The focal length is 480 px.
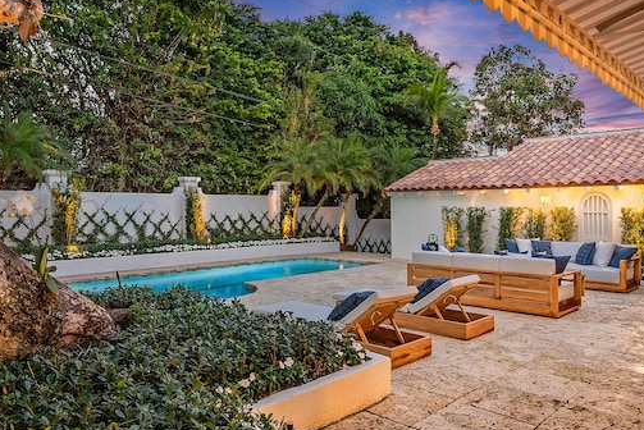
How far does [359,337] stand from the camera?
18.1 ft

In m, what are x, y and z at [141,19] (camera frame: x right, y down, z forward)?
(-6.64, -7.17, 17.49)

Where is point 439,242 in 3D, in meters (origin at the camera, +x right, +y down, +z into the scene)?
(3.87, 0.91, 16.08)

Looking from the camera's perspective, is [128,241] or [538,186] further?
[128,241]

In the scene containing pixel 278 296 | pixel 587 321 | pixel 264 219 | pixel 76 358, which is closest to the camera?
pixel 76 358

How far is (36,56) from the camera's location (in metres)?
15.8

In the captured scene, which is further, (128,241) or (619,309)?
(128,241)

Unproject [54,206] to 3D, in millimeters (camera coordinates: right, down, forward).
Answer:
(-8142, -251, 14357)

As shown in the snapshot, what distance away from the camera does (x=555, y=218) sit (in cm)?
1354

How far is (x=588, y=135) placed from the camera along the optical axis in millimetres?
16058

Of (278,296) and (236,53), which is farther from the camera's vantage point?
(236,53)

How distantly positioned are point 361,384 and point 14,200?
3.11 m

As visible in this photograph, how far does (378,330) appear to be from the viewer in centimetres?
599

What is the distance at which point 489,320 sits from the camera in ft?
22.4

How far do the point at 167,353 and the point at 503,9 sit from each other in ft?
9.73

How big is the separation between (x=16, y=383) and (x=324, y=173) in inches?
601

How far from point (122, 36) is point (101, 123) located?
3.33m

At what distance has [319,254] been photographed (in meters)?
18.7

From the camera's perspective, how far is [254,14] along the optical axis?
2153 centimetres

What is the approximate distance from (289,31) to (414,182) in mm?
10269

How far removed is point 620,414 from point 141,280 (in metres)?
11.1

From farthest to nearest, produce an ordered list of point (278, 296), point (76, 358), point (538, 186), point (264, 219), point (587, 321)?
point (264, 219) → point (538, 186) → point (278, 296) → point (587, 321) → point (76, 358)

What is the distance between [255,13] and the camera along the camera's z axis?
21.6m
